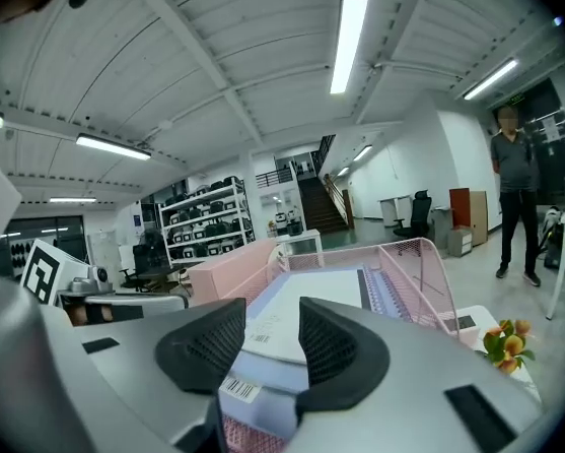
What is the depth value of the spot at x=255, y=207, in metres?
3.05 metres
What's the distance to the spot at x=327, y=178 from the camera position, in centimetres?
476 centimetres
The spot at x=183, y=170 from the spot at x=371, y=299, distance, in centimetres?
410 centimetres
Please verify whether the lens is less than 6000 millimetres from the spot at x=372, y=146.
Yes
